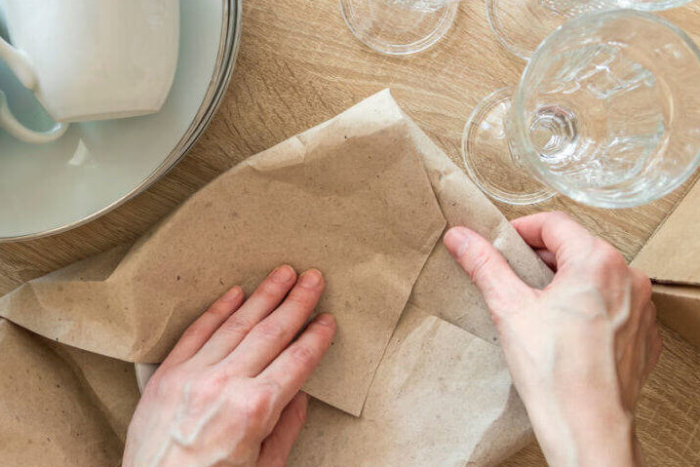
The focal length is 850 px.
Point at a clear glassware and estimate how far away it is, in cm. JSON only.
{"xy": [596, 115], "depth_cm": 43.8}
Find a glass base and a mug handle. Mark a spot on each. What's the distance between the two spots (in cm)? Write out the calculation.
Glass base: at (497, 154), depth ≈ 46.0 cm
Mug handle: at (23, 131), depth ≈ 38.9 cm
Gap in the image plane ≈ 23.3 cm
Depth gap = 46.0 − 38.9 = 7.1 cm
Straight-line distance = √(gap in the image plane² + depth gap²) = √(23.3² + 7.1²) = 24.4 cm
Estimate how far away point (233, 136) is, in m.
0.451
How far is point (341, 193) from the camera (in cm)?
43.4
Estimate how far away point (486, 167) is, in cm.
46.1
